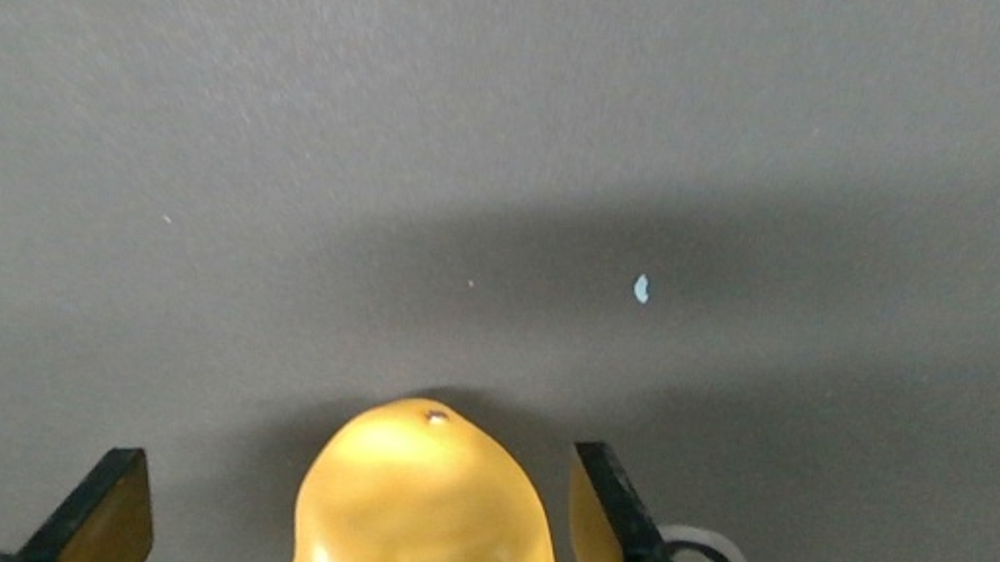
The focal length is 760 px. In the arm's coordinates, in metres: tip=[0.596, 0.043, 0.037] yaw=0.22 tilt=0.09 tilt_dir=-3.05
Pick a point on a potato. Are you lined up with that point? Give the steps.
Potato: pixel (415, 545)
Going straight down, the gripper lands at: (365, 491)
Gap right in the picture ≈ 0.011 m
Gap up in the picture ≈ -0.009 m
Picture right, in the arm's axes = (cos(yaw), sin(yaw)) = (cos(0.22), sin(0.22)) = (0.976, 0.218)
Picture up, in the arm's axes = (-sin(yaw), cos(yaw)) = (-0.218, 0.976)
Move = gap right × picture right + gap up × picture up = 0.011 × (0.976, 0.218) + (-0.009) × (-0.218, 0.976) = (0.013, -0.006) m
Target = tip + move = (0.596, 0.043) + (0.013, -0.006) = (0.609, 0.037) m
Length of the move = √(0.013² + (-0.006)²) = 0.014 m
Lined up (within 0.02 m)? 0.014 < 0.02, so yes
